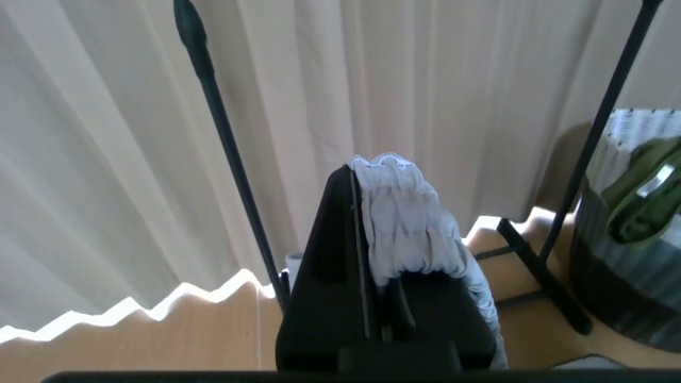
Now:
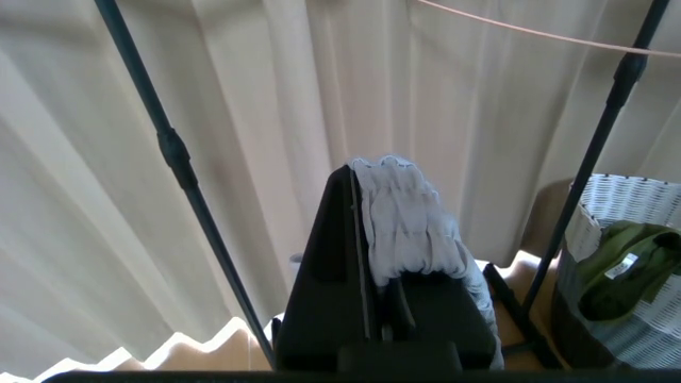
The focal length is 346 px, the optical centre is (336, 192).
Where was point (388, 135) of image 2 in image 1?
[408, 52]
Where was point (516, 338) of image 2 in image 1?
[532, 287]
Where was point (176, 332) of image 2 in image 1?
[183, 282]
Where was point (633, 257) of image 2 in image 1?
[668, 170]
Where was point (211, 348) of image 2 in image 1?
[219, 298]
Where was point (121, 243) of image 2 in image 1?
[130, 170]
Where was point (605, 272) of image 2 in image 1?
[637, 190]
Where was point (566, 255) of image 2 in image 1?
[588, 196]
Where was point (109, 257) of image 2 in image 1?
[116, 187]
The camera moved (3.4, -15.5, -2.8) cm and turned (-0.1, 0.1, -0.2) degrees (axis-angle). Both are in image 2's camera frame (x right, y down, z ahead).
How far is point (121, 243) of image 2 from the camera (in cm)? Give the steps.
In image 1: (130, 170)
Lens distortion: small
With the camera's turn undone = (130, 170) rotated by (0.1, -0.1, 0.2) degrees = (129, 169)
Shift in y = 169 - 243 = -74 px
Pixels from centre = 169 - 192 = -23 px
Depth = (focal length * move down - pixels from centre * move ahead) / shift = (346 * (-15.5) - (-23) * (-2.8)) / (-74) = (-5363 - 64.4) / (-74) = -5427.4 / (-74) = 73.3 cm
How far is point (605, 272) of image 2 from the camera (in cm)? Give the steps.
In image 1: (637, 190)
Lens distortion: small
With the camera's turn undone = (637, 190) rotated by (0.1, -0.1, 0.2) degrees = (636, 190)
Shift in y = 190 - 272 = -82 px
Pixels from centre = 190 - 192 = -2 px
Depth = (focal length * move down - pixels from centre * move ahead) / shift = (346 * (-15.5) - (-2) * (-2.8)) / (-82) = (-5363 - 5.6) / (-82) = -5368.6 / (-82) = 65.5 cm
